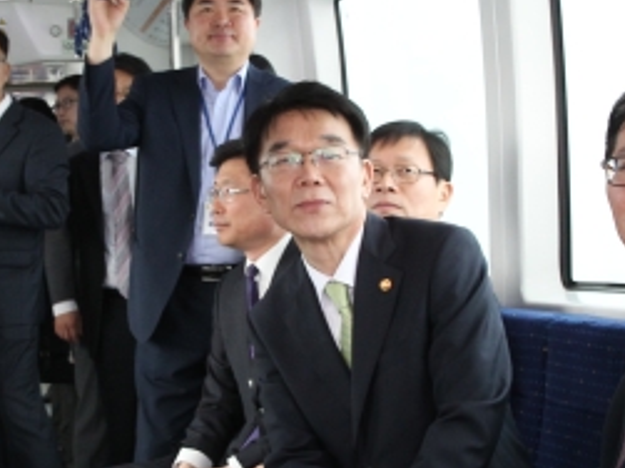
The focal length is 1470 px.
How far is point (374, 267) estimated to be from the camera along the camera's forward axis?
319 centimetres

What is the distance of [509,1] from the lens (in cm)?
504

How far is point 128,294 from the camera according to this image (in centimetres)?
523

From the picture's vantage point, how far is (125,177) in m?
5.98

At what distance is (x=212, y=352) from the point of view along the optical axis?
4.36 metres

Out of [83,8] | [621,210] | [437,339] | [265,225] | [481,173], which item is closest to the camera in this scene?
[621,210]

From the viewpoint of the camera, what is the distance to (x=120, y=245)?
5.91 m

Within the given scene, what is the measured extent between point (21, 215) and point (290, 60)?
2760 millimetres

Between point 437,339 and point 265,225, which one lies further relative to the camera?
point 265,225

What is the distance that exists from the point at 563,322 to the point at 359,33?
4266 mm

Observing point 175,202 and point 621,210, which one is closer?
point 621,210

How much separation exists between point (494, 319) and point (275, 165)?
62 centimetres

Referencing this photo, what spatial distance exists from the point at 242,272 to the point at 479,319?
124cm

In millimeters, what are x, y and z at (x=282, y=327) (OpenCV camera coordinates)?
(-67, 208, 3289)

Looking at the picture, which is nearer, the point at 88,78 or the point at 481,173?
the point at 88,78

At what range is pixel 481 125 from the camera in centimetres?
575

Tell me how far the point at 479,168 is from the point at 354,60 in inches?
74.0

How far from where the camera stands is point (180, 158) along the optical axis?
4.96 meters

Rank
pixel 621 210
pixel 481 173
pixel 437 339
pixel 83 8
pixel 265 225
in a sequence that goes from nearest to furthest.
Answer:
pixel 621 210 → pixel 437 339 → pixel 265 225 → pixel 481 173 → pixel 83 8

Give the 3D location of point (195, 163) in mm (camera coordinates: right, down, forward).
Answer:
(-397, -241, 4968)

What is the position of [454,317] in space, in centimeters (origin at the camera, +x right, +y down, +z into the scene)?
(30, 18, 312)

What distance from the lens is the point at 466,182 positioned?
6144mm

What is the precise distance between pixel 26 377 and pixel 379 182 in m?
1.85
